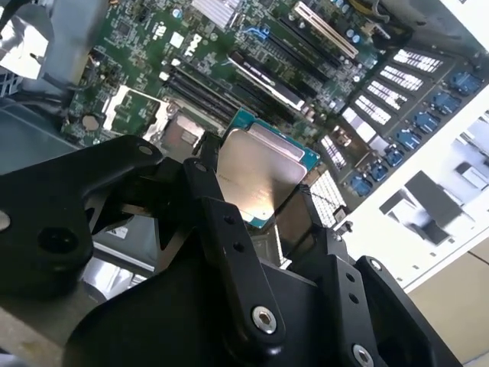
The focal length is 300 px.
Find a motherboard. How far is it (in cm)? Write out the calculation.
Pixel: (284, 60)
Endpoints: (84, 75), (367, 75)
Size in pixels = 367 - 84 = 283 px
Real size ≈ 33.8 cm
Distance = focal length × real size / size in pixels = 300 × 33.8 / 283 = 35.8 cm
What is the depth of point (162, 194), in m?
0.11
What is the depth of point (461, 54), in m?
0.25
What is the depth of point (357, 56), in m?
0.35
